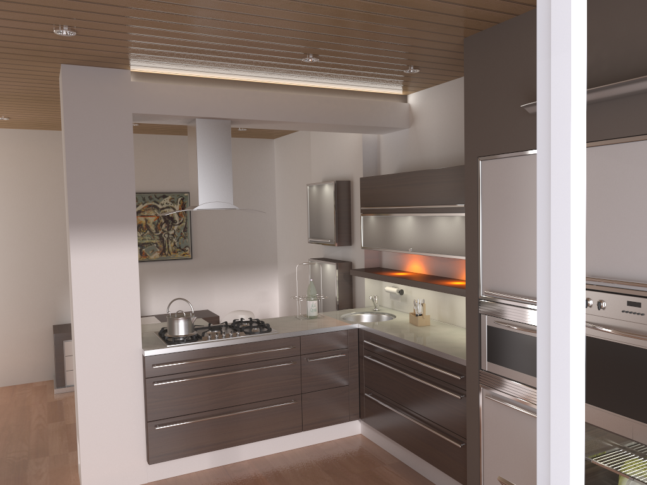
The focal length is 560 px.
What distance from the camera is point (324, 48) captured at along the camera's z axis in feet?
10.4

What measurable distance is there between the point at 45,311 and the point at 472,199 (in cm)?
495

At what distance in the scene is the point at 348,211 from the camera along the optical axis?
203 inches

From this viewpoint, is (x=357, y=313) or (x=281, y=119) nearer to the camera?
(x=281, y=119)

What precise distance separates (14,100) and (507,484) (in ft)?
14.3

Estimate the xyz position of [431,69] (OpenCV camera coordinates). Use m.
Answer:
(0.72, -1.15, 3.71)

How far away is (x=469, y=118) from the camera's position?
120 inches

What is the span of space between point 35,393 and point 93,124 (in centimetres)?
346

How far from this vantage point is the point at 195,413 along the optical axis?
149 inches

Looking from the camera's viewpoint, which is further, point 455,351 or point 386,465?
point 386,465

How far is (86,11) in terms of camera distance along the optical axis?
2.52 metres

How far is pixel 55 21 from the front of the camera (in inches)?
104

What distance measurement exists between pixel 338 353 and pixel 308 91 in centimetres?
198

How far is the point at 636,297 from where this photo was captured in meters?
2.22

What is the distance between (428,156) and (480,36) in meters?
1.47

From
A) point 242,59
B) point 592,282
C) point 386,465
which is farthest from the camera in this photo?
point 386,465

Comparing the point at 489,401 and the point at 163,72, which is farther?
the point at 163,72

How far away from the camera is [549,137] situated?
0.54 metres

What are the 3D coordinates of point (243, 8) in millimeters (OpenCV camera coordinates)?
(-361, -1056, 2529)

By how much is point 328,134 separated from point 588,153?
3.35 m

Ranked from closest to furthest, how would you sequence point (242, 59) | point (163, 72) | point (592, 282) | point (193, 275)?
point (592, 282), point (242, 59), point (163, 72), point (193, 275)

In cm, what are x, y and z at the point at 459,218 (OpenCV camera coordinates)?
(87, -15, 359)

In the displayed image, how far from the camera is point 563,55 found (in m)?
0.51
